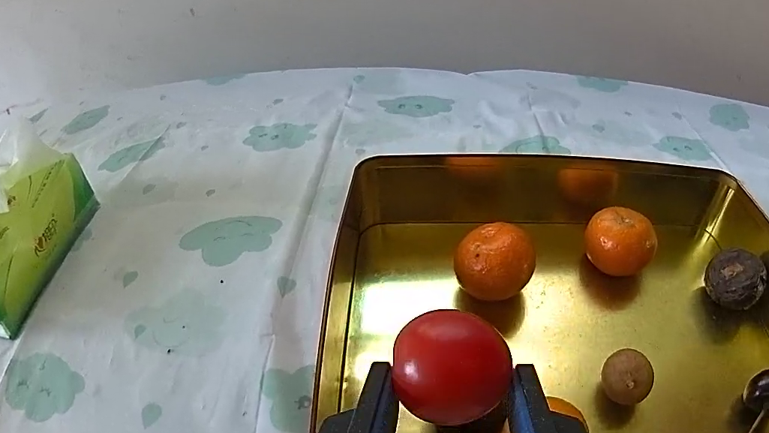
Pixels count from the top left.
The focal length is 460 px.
(1) Would a camera move just long enough to touch the red tomato at pixel 449,359 be too short to touch the dark wrinkled fruit at pixel 737,274?
Solution: yes
(2) Drawing a vertical divider line midway between the dark wrinkled fruit at pixel 737,274 and the red tomato at pixel 449,359, which side of it is the dark wrinkled fruit at pixel 737,274 on, right or left?
Solution: right
(3) Suppose the red tomato at pixel 449,359 was accidentally set down in the orange at pixel 620,237's spot. To return it, should it go right or left in this view?
Solution: left
(4) Which half of the frame is the better place to drop a tool that must not touch the orange at pixel 620,237, left or right?
Solution: left
